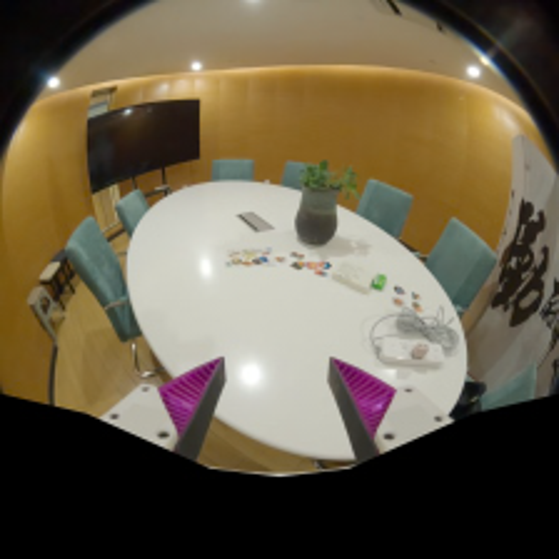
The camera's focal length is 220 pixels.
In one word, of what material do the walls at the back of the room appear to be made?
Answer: Wood
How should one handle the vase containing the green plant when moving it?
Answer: Grip the body of the vase firmly and keep it upright, avoiding the leaves.
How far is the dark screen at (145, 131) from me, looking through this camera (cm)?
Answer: The photo places the dark screen at (145, 131) at a depth of 187cm.
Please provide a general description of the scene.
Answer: The scene shows a meeting room with a large, glossy white table surrounded by chairs. A plant, a number of small colourful items and a bundled cable rest on the tabletop. A dark screen stands to the left, and a panel with bold black calligraphy is visible on the right.
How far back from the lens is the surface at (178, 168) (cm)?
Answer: Measured from the camera, the surface at (178, 168) is 329cm away.
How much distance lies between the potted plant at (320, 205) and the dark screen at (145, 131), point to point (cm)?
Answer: The distance of the potted plant at (320, 205) from the dark screen at (145, 131) is about 264cm.
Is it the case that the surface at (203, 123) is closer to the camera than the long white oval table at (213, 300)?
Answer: No.
